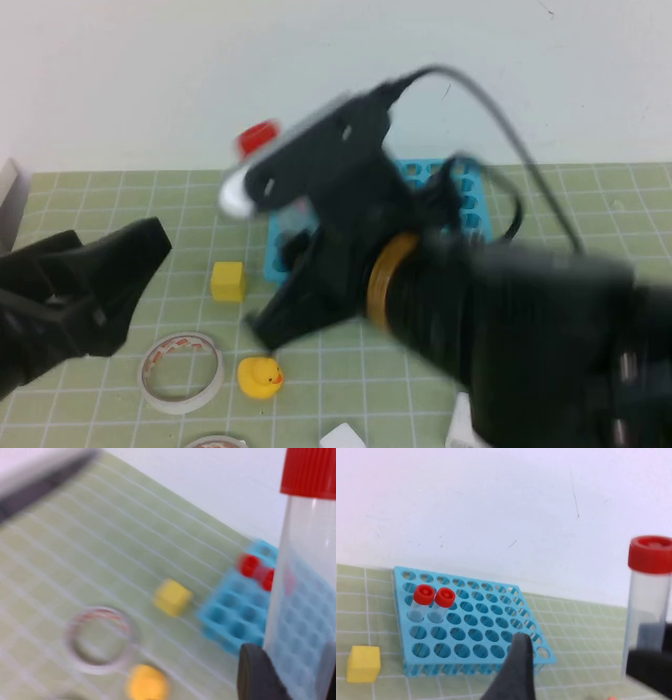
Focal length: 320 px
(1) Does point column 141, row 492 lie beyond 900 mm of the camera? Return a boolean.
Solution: false
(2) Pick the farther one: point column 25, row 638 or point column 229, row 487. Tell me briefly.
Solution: Farther: point column 229, row 487
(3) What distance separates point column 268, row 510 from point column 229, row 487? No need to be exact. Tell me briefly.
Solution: Around 83 mm, point to point.
